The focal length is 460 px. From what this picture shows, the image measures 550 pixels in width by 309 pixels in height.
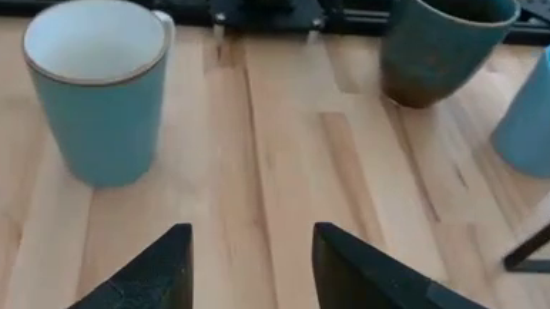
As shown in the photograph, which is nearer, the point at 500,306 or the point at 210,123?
the point at 500,306

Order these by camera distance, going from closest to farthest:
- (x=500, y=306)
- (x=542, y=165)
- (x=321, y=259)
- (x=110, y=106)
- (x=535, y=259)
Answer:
(x=321, y=259) → (x=110, y=106) → (x=500, y=306) → (x=535, y=259) → (x=542, y=165)

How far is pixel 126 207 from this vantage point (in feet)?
1.148

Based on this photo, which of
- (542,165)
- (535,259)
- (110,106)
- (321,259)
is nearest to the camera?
(321,259)

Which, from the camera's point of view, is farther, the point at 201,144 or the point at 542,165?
the point at 542,165

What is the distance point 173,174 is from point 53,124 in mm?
107

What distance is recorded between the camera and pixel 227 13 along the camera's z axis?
0.500m

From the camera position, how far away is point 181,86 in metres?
0.451

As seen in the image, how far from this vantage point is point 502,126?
1.533ft

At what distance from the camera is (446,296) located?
0.240 feet

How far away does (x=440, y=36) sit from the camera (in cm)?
41.1

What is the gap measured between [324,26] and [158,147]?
0.793 ft

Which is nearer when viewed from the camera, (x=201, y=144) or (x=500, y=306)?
(x=500, y=306)

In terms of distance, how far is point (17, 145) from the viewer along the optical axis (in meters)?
0.366

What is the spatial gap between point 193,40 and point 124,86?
239 millimetres

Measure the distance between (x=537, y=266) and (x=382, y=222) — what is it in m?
0.123

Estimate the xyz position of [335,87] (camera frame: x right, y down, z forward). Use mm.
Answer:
(60, -69, 491)

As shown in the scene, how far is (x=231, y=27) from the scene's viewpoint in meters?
0.498

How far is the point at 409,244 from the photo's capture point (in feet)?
1.249

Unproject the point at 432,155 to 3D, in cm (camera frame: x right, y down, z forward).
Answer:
(14.4, 0.2, 45.2)

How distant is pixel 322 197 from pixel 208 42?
224 millimetres

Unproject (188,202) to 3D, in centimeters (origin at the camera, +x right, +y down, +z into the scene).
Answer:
(-6.9, 3.9, 36.4)

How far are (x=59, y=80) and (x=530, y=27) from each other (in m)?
0.560
